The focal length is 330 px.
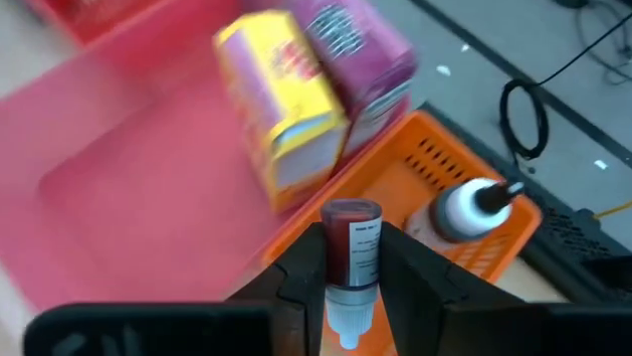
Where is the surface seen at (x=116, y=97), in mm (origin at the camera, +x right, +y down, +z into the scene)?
(-166, -67, 269)

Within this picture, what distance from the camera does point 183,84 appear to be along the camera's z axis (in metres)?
0.294

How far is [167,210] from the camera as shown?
25.6 cm

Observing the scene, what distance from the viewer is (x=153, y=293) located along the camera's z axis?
0.235 m

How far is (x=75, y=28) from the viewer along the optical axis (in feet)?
0.994

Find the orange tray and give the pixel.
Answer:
(426, 188)

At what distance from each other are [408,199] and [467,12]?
1616 mm

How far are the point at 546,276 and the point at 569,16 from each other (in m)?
1.882

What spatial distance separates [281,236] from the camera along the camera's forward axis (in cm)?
19.6

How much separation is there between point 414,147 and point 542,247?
12.9cm

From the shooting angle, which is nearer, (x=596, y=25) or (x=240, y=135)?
(x=240, y=135)

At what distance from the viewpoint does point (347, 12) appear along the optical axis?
0.552 ft

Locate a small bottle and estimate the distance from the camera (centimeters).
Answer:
[351, 252], 9.1 centimeters

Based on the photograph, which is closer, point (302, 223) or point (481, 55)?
point (302, 223)

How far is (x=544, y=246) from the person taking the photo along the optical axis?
253 mm

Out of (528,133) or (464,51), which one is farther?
(464,51)

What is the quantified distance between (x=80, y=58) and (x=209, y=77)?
0.322 feet

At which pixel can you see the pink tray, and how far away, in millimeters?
(126, 178), 262 millimeters

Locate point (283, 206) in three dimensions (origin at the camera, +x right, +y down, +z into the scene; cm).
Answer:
(-2.4, 2.1, 24.1)

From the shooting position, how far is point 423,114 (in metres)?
0.236

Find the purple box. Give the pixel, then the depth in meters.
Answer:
(361, 57), 0.163 meters
